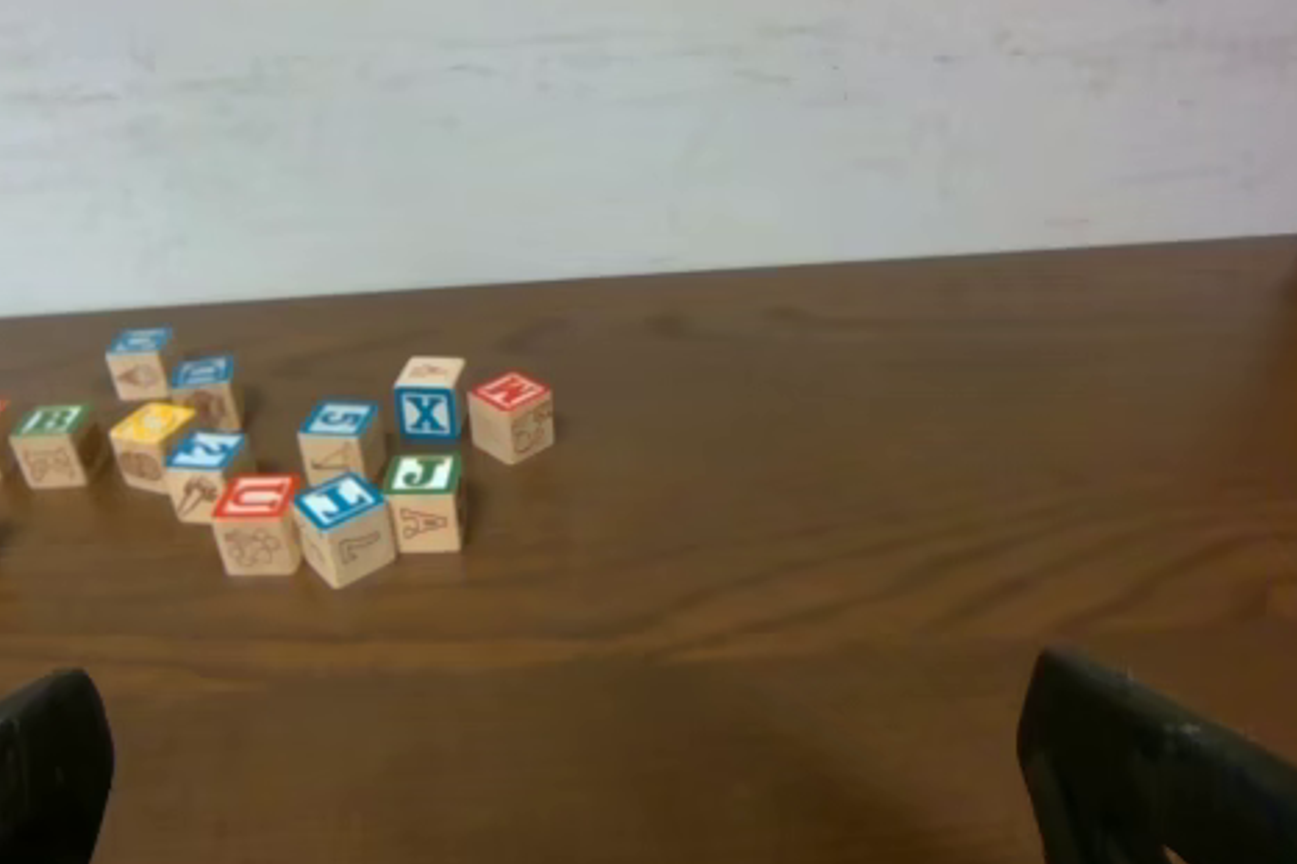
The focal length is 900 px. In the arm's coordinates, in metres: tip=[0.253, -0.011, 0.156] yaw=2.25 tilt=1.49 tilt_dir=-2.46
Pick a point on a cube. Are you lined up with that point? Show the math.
Cube: at (256, 529)
Going straight down, the gripper lands: below the image
Offset right in the image ≈ -0.126 m
Offset up in the image ≈ 0.228 m
Image right, in the arm's axes = (cos(yaw), sin(yaw)) = (cos(2.25), sin(2.25)) = (-0.628, 0.778)
Image up, in the arm's axes = (-sin(yaw), cos(yaw)) = (-0.778, -0.628)
Move = offset right × image right + offset up × image up = -0.126 × (-0.628, 0.778) + 0.228 × (-0.778, -0.628) = (-0.098, -0.241) m
Target = tip + move = (0.253, -0.011) + (-0.098, -0.241) = (0.155, -0.252) m
Length of the move = √((-0.098)² + (-0.241)²) = 0.260 m
Lined up (within 0.02 m)? 0.260 ≥ 0.02, so no
